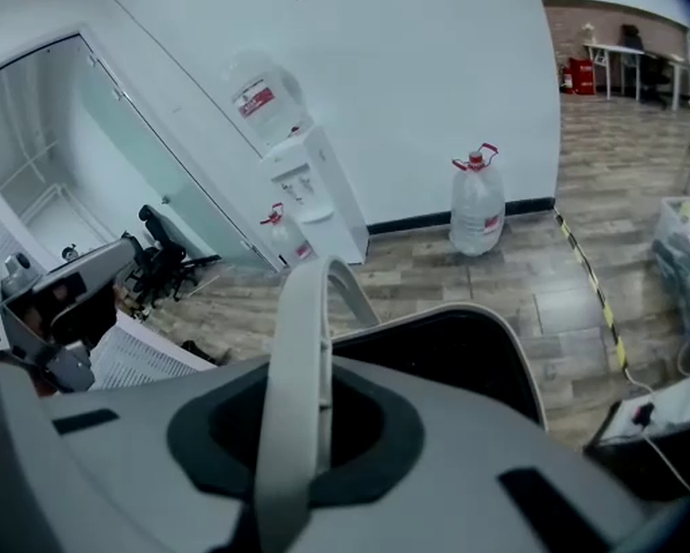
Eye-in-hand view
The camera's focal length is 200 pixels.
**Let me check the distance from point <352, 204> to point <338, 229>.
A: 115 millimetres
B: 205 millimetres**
B

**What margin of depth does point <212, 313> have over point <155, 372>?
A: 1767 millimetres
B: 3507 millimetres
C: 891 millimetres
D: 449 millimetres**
C

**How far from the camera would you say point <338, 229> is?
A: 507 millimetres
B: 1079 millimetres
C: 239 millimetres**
B

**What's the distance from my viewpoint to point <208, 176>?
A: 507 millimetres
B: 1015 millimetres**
B

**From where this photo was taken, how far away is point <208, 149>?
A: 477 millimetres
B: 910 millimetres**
B

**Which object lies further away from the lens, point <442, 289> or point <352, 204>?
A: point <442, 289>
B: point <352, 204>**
B

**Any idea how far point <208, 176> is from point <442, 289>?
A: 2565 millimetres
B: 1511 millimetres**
B

